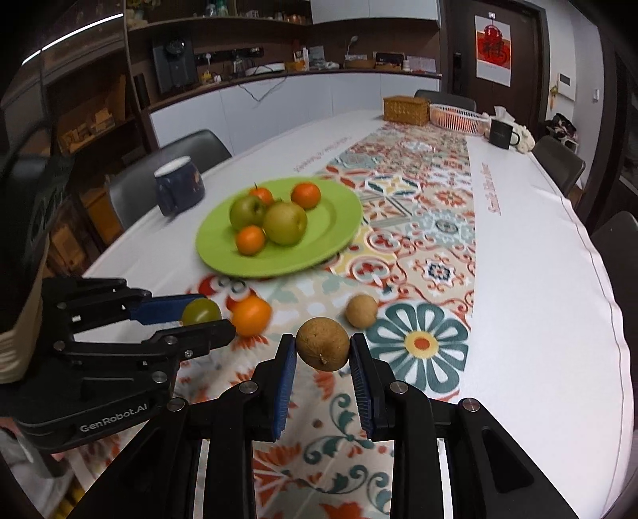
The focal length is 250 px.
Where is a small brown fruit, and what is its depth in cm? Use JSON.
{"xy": [322, 341], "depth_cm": 10.5}
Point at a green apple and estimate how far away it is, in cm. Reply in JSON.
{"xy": [284, 224], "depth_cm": 25.4}
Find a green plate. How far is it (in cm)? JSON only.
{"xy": [335, 220], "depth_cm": 29.7}
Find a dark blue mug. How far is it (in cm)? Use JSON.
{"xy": [180, 188], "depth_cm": 36.2}
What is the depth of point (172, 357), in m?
0.095
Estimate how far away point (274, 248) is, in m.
0.280
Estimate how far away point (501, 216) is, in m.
0.311
